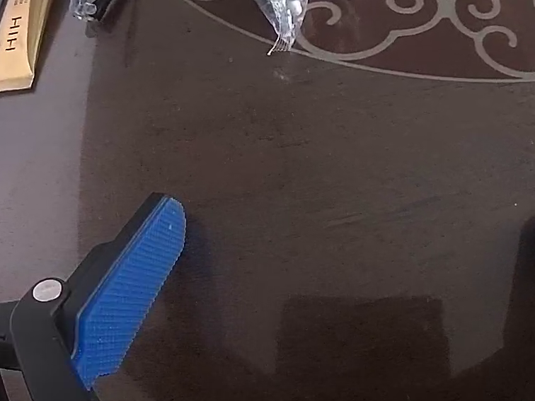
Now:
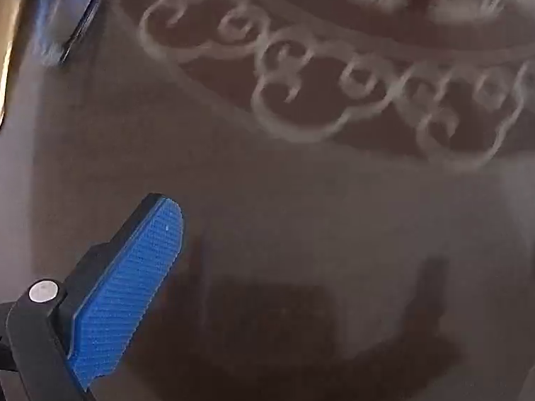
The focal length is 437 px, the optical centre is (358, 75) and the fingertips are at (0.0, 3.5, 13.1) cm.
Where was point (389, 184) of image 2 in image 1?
[448, 97]
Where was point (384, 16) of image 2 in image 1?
out of view
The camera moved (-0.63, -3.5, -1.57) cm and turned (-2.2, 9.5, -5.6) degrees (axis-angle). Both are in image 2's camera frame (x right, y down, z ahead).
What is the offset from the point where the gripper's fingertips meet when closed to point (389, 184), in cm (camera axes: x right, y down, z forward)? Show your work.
Match in image 1: (448, 97)
Lens distortion: small
Without the rotation = (448, 97) rotated by (2.2, -9.5, 5.6) degrees = (373, 85)
Disparity in y = 85 − 184 = -99 px
Pixels from centre = 85 − 75 = 10 px
Depth = (focal length × move down − pixels from centre × move ahead) ÷ disparity = (437 × (-3.5) − 10 × (-1.57)) ÷ (-99) = (-1529.5 − (-15.7)) ÷ (-99) = -1513.8 ÷ (-99) = 15.3 cm
Right of the camera = (x − centre x) × depth ÷ focal length = (389 − 358) × 15.3 ÷ 437 = 1.1 cm
Down from the camera = (y − centre y) × depth ÷ focal length = (184 − 75) × 15.3 ÷ 437 = 3.8 cm
Offset = (right, down, depth) − fingertips = (1.1, 3.8, 15.3) − (0.0, 3.5, 13.1) = (1.1, 0.3, 2.2) cm
Is that point where the fingertips would close? no
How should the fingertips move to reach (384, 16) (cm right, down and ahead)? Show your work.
Match in image 1: out of view, so can't triangulate
Depth by eye ≈ 19.4 cm
Right of the camera = (x − centre x) × depth ÷ focal length = (384 − 358) × 19.4 ÷ 437 = 1.2 cm
Down from the camera = (y − centre y) × depth ÷ focal length = (16 − 75) × 19.4 ÷ 437 = -2.6 cm
Offset = (right, down, depth) − fingertips = (1.2, -2.6, 19.4) − (0.0, 3.5, 13.1) = (1.2, -6.1, 6.3) cm
Is that point where the fingertips would close? no
